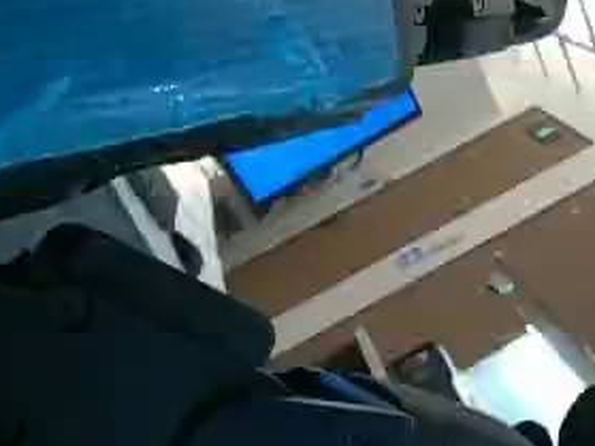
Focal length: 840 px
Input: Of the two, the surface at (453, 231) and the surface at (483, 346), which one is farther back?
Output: the surface at (453, 231)
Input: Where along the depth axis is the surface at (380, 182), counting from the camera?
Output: roughly 18.0 ft
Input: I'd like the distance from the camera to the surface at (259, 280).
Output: roughly 16.6 ft
